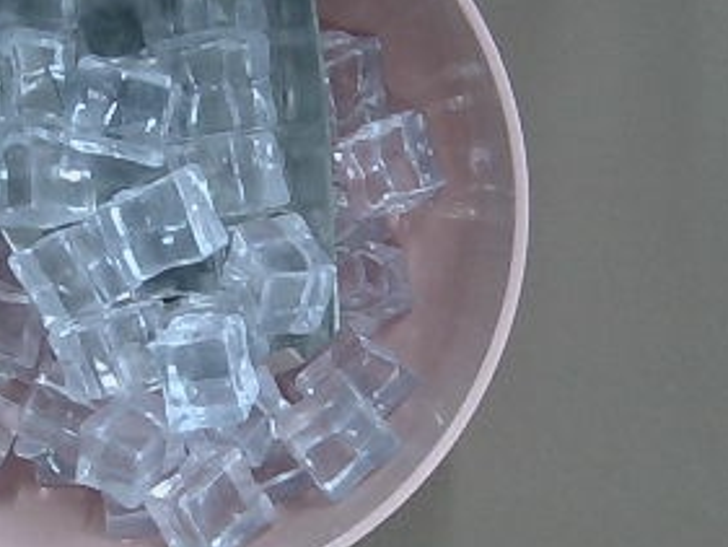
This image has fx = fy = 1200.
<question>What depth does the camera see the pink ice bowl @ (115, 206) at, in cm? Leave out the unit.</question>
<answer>29.3</answer>
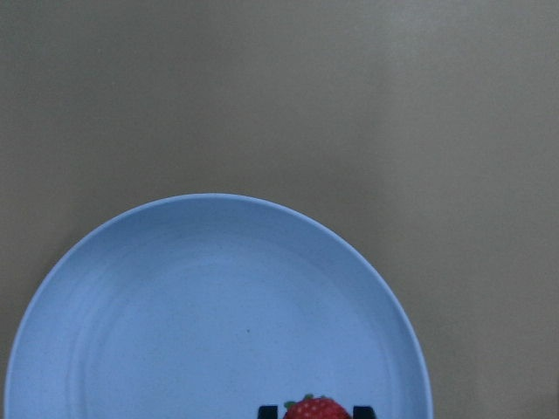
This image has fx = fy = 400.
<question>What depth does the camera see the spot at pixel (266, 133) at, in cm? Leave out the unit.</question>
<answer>24.5</answer>
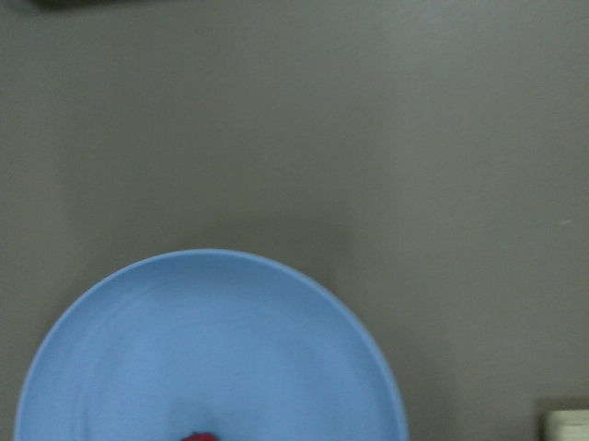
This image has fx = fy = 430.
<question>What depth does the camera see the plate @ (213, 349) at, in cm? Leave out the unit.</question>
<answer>25.9</answer>
